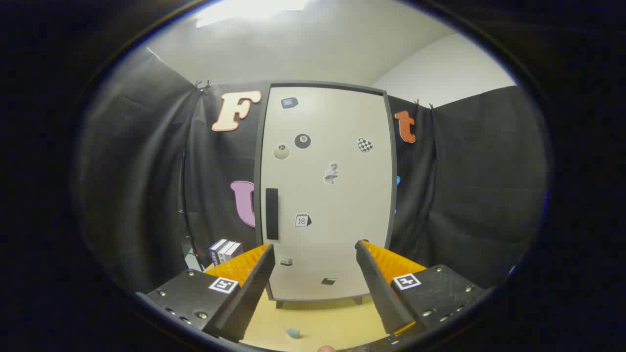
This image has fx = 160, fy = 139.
Question: Am I right that the tall white cabinet located at 325,190 is closer to the camera than the point at 259,74, or not? (yes/no)
Answer: yes

Question: I'd like the distance from the camera to the black vertical handle located at 272,213. I need it in centimetres. Leave out the unit.
Answer: 37.3

Question: Depth comparison between the point at 326,220 and the point at 409,160: which is farther?
Answer: point at 409,160

Question: What's the camera depth reading for the point at 371,90 in centimetres? Leave out the unit.
Answer: 41.6

Question: Give me the depth of the point at 410,126. I need it in centimetres. Leave out the unit.
Answer: 95.6

Question: How far apart are the tall white cabinet located at 325,190 and the point at 291,289 in real space, point to point in centimetres? Leave out the unit.
Answer: 39.1

